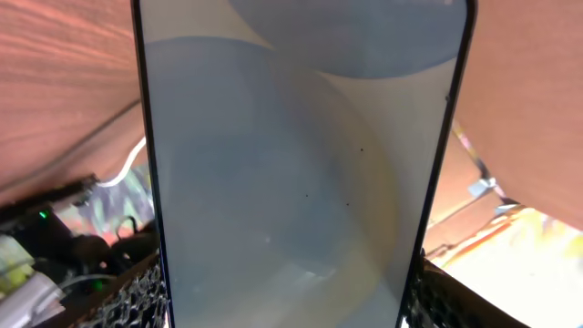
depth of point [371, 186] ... 8.3 centimeters
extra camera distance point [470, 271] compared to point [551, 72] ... 61.0 centimeters
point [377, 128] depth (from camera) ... 7.8 centimeters
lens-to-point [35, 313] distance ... 47.8 centimeters
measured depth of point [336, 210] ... 8.4 centimeters
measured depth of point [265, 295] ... 9.0 centimeters
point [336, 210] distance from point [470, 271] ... 117.5 centimeters
